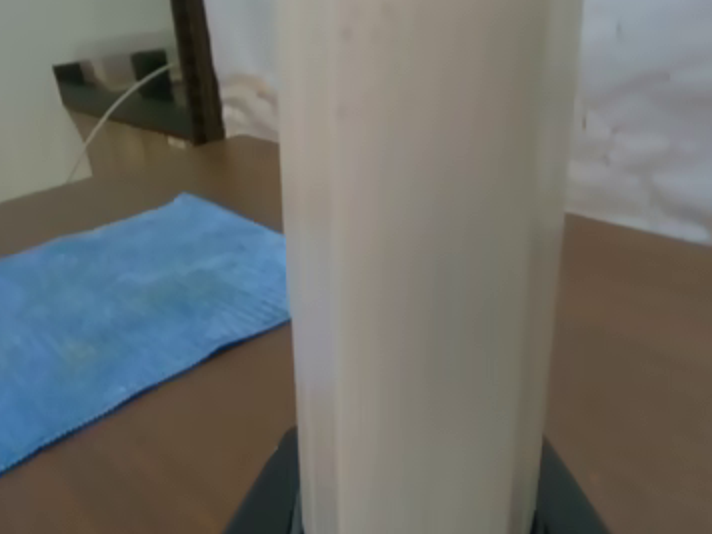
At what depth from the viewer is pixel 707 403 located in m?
0.324

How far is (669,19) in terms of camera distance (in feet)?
1.450

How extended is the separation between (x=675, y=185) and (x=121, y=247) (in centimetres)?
47.1

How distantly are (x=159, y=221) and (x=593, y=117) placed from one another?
0.415 meters

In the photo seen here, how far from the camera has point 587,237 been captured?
513 mm

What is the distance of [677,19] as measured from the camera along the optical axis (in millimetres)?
437

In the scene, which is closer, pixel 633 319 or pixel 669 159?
pixel 633 319

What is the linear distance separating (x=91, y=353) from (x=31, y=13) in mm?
1224

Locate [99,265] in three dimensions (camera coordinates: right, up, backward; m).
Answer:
(-0.215, 0.003, -0.573)

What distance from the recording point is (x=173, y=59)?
133.3 centimetres

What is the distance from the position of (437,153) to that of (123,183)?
79.4 cm

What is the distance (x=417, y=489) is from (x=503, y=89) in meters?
0.036

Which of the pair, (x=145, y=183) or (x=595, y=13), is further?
(x=145, y=183)

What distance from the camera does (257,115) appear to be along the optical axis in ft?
2.984

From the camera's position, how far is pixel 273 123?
888 millimetres

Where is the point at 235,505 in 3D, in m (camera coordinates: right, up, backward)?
(-0.055, -0.109, -0.312)

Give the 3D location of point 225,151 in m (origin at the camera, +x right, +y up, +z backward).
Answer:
(-0.169, 0.153, -0.870)

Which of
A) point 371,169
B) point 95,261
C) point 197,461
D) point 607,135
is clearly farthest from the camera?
point 95,261

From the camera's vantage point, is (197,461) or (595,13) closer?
(197,461)

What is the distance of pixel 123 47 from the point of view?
4.974ft

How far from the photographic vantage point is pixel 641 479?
0.944 ft

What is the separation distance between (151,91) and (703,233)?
3.495 ft

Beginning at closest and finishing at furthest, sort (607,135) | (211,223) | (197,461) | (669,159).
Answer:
1. (197,461)
2. (669,159)
3. (607,135)
4. (211,223)
